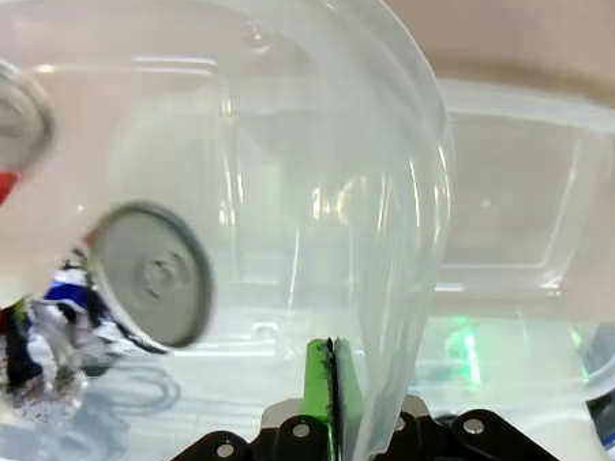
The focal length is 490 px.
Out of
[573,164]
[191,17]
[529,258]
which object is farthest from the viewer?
[529,258]

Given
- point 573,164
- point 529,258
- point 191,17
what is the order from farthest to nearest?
point 529,258 > point 573,164 > point 191,17

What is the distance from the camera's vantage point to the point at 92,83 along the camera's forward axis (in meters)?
0.27

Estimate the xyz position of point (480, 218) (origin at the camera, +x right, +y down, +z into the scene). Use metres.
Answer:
(0.125, -0.009, 0.344)

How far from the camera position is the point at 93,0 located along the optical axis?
246 mm

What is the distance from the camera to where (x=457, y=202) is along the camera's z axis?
33.8cm

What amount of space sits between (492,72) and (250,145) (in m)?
0.16

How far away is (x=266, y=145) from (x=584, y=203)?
237 millimetres

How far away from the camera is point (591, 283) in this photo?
14.53 inches

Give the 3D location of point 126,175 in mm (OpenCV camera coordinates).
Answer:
(-113, -35, 295)

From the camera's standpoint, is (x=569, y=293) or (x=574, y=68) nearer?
(x=574, y=68)

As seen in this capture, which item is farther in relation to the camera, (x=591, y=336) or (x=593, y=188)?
(x=591, y=336)

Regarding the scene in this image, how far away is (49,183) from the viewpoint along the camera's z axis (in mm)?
301

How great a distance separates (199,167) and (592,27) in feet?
0.86

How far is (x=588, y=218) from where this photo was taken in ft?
1.11

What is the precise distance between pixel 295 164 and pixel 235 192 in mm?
42

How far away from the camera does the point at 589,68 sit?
0.28 meters

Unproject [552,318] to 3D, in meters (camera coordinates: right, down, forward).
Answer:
(0.215, 0.076, 0.393)

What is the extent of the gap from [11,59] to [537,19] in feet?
1.06

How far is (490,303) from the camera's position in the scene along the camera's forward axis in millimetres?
388

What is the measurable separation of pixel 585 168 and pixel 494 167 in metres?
0.07

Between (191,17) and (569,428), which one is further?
(569,428)

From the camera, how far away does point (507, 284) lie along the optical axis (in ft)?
1.23
